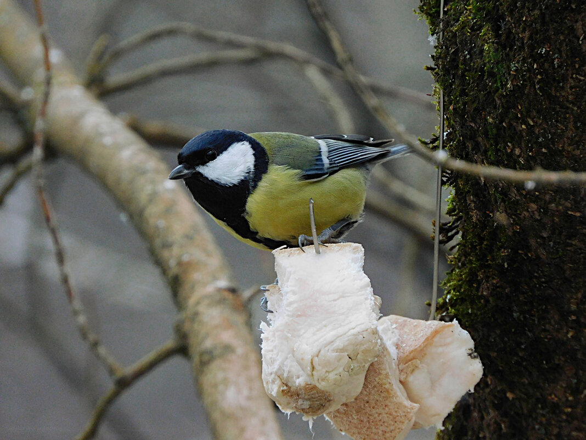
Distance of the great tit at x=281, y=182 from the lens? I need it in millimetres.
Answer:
I'd say 502 mm.
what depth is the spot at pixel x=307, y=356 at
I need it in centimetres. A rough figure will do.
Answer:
The depth is 37 cm.
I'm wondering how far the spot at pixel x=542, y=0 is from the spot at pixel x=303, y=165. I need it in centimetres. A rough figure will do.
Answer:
My estimate is 19 cm.
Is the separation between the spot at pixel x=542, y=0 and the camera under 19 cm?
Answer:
no
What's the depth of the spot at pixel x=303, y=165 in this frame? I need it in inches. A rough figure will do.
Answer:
That's 20 in.
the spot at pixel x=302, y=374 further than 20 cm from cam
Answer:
yes
